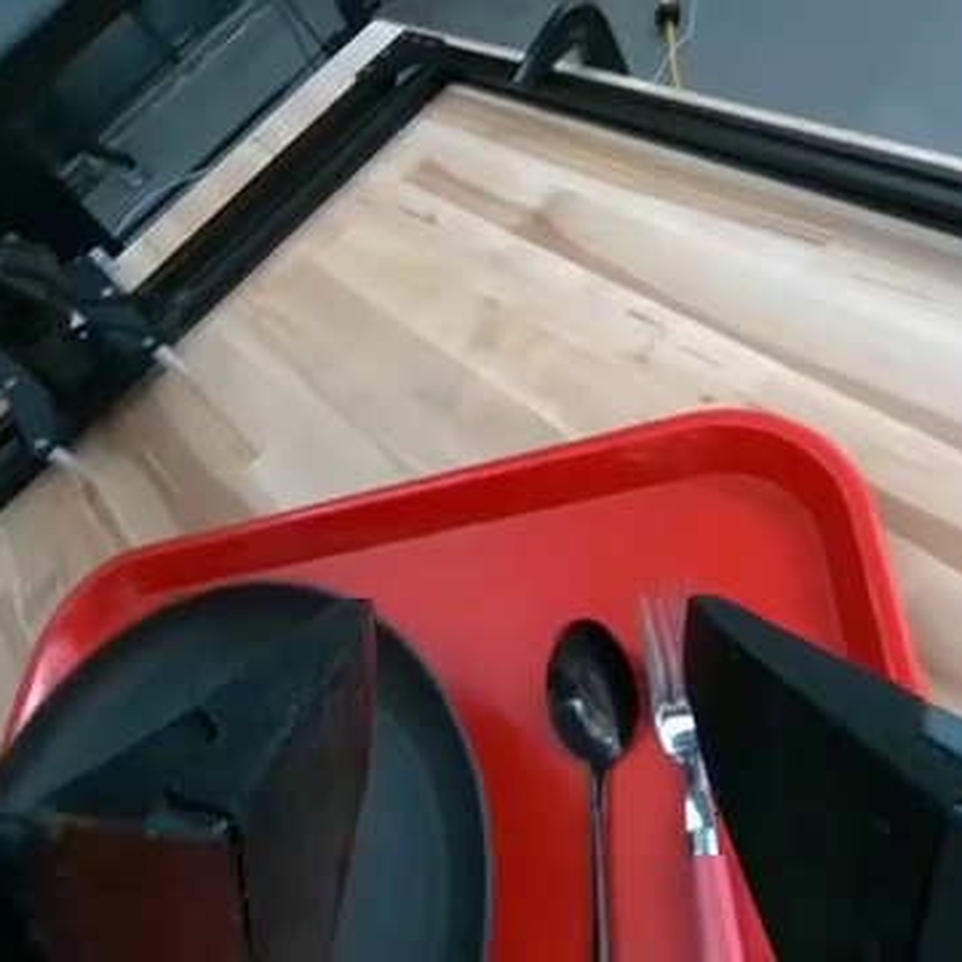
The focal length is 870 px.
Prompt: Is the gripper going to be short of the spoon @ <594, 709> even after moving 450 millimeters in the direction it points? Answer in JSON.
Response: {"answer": false}

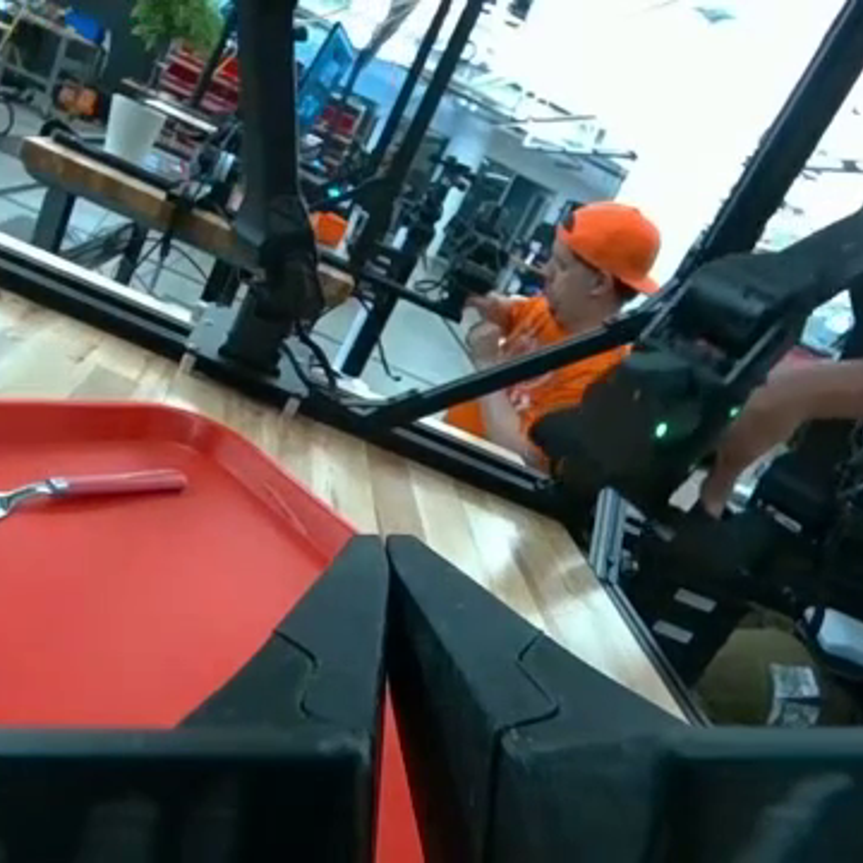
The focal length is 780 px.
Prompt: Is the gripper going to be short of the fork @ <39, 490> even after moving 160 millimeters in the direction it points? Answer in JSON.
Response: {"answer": true}

